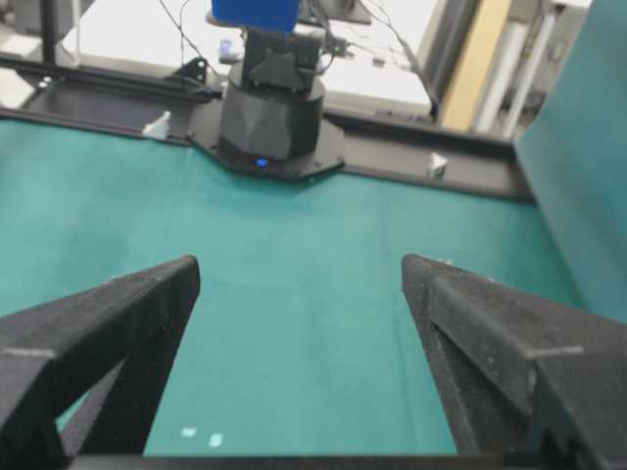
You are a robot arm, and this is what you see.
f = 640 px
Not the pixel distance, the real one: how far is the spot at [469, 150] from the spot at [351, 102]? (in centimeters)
I get 24.2 cm.
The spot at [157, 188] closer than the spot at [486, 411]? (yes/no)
no
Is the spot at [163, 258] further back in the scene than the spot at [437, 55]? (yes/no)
no
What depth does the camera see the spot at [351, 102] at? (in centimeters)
It's about 105.7 cm away.
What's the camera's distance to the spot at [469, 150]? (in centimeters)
Maybe 90.5 cm.
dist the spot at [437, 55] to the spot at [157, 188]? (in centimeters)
Around 160.3 cm, point to point.
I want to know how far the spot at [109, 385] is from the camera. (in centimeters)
Roughly 12.5 cm from the viewpoint.
